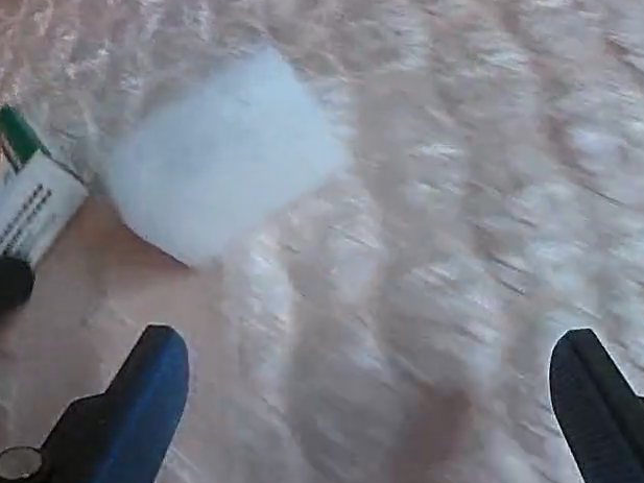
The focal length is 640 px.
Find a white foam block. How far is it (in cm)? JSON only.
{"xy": [227, 165], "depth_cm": 15.9}
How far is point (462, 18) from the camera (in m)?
0.197
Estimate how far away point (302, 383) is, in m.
0.160
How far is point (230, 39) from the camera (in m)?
0.235
